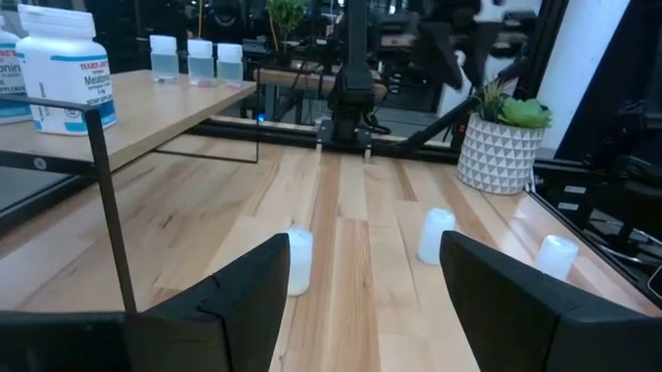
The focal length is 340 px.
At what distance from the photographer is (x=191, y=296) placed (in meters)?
0.07

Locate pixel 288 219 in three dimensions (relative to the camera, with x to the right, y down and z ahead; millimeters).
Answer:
(-63, 41, 456)

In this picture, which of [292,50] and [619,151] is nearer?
[619,151]

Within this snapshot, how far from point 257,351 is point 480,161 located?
24.69 inches

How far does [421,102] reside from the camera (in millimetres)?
3607

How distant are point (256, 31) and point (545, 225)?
11.547ft

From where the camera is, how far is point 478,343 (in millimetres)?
84

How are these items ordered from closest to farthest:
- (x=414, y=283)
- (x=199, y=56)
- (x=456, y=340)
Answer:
(x=456, y=340)
(x=414, y=283)
(x=199, y=56)

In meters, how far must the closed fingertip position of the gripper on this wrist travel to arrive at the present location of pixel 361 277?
0.26

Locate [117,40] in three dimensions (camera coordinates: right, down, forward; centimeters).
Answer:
(-237.9, -163.1, 362.9)

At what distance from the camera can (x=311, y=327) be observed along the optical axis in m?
0.29

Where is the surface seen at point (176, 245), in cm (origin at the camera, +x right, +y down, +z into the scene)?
(-18.0, 6.4, 37.9)

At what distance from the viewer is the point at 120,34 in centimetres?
361.0

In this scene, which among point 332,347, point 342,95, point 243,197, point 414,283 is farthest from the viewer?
point 342,95

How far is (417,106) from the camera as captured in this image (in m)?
3.62

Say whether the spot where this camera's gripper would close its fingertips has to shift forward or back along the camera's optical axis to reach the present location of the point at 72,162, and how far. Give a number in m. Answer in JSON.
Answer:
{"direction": "forward", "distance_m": 0.099}

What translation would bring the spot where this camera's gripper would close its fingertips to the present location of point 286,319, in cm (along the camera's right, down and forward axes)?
(-5.3, 9.7, 18.8)

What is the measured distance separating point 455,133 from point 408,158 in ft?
0.46

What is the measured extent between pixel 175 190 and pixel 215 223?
11.6 centimetres

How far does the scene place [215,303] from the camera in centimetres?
6.2

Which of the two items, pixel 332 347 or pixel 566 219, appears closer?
pixel 332 347

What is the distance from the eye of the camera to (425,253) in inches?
15.68

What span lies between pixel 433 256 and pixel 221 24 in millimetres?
3741

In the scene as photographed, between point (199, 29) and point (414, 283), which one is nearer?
point (414, 283)

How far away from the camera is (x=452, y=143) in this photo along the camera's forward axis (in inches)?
31.49

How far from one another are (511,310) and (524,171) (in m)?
0.64

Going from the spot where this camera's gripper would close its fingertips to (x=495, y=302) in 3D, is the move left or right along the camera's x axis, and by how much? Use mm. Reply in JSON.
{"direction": "right", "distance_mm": 27}
